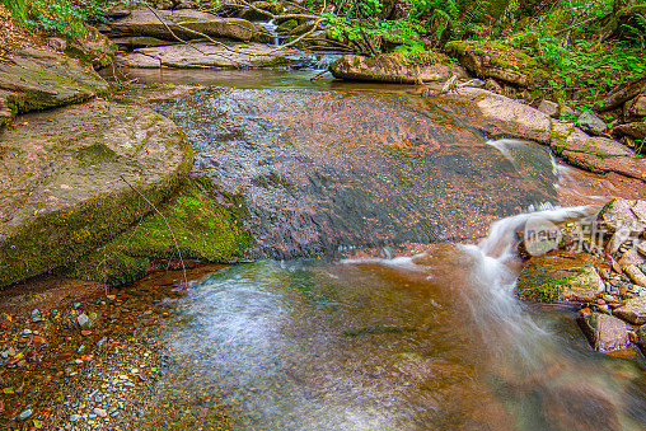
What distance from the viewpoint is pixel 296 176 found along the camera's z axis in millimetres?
5085

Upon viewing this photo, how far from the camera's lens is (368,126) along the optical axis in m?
6.24

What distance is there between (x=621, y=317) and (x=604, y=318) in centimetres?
28

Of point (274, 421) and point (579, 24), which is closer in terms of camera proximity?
point (274, 421)

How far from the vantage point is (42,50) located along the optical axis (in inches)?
233

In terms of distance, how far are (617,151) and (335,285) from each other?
5518mm

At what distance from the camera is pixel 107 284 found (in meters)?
3.50

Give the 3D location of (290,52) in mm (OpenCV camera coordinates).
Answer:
(-886, -4186, 11140)

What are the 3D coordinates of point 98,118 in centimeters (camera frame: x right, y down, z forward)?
(-249, -106, 457)

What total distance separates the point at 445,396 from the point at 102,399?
233 centimetres

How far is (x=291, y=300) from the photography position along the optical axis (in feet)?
12.6

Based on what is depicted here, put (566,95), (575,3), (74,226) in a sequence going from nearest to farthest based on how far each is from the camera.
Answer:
1. (74,226)
2. (566,95)
3. (575,3)

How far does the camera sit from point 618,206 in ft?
17.2

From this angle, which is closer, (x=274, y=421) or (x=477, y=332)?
(x=274, y=421)

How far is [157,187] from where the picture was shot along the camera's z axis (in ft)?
13.1

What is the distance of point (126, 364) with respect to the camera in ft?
9.17

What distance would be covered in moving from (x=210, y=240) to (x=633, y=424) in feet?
12.2

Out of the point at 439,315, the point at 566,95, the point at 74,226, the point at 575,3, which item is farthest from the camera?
the point at 575,3

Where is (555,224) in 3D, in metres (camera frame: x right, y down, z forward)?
(2.79, 0.13, 5.32)

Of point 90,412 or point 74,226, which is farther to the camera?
point 74,226

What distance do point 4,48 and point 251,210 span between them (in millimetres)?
3961

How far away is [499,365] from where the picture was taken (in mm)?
3496

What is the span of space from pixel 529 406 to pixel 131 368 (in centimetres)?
287
